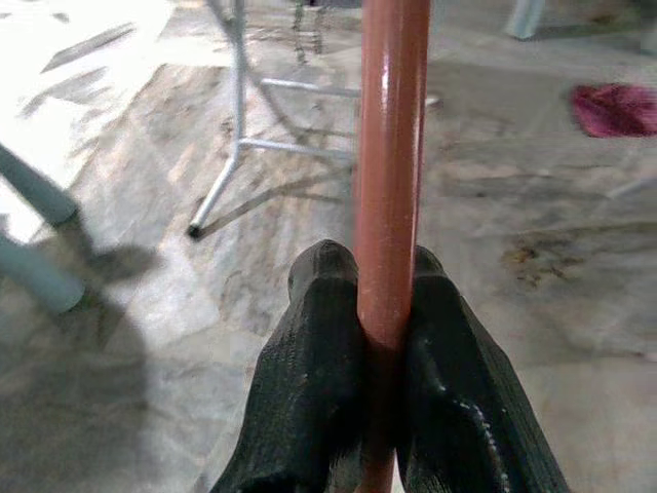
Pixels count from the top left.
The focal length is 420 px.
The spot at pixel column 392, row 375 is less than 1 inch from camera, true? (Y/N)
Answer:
N
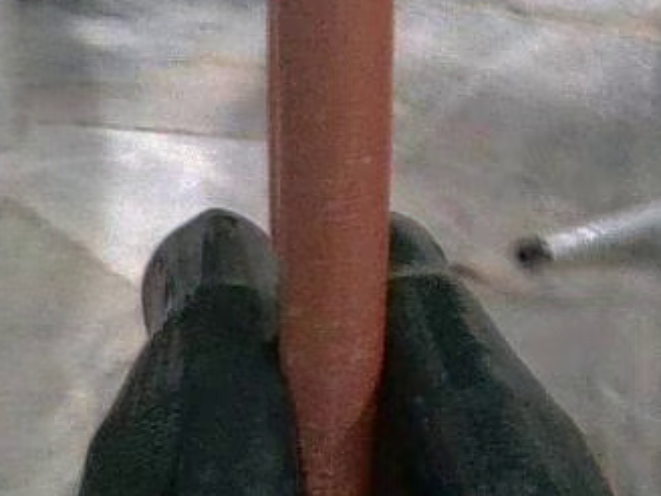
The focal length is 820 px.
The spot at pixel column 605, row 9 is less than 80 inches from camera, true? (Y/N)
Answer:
Y
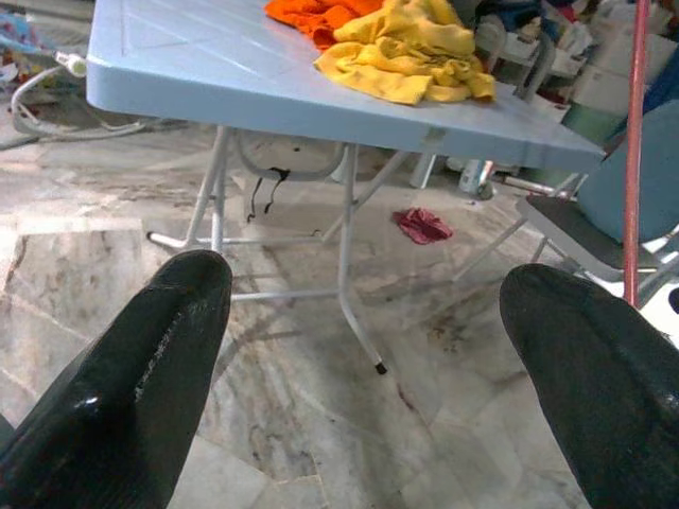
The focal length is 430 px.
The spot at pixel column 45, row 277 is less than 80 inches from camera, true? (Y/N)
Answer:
Y
